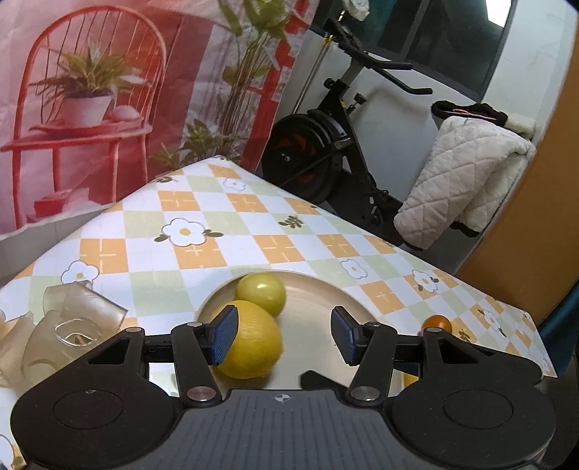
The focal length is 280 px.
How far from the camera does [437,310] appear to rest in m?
0.385

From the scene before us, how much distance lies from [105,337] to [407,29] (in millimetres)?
1775

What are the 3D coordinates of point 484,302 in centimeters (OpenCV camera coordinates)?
(41.3, 13.7, 46.6)

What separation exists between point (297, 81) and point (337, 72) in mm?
237

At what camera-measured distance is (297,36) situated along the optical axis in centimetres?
84.1

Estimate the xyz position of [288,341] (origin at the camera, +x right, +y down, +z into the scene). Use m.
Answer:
(0.000, 0.099, 0.247)

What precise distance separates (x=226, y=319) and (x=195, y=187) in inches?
13.57

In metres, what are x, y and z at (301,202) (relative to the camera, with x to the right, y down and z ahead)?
(0.023, -0.061, 0.516)

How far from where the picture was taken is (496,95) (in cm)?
87.2

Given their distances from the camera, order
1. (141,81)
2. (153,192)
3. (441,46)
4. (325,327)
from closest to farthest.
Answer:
(325,327)
(153,192)
(141,81)
(441,46)

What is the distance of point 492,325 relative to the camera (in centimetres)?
40.6

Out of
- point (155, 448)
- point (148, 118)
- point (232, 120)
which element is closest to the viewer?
point (155, 448)

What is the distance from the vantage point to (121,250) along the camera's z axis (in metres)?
0.262

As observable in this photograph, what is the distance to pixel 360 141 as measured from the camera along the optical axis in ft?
4.569

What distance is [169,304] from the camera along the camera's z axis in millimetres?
236

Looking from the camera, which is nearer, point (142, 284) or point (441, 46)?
point (142, 284)

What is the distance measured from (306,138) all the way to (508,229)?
94.7 cm

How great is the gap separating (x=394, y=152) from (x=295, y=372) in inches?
51.33

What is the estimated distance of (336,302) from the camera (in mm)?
294

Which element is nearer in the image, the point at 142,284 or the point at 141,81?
the point at 142,284

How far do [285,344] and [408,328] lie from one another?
184 millimetres

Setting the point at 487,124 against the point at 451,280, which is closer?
the point at 451,280

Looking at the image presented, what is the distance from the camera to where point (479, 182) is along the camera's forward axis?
2.270 feet
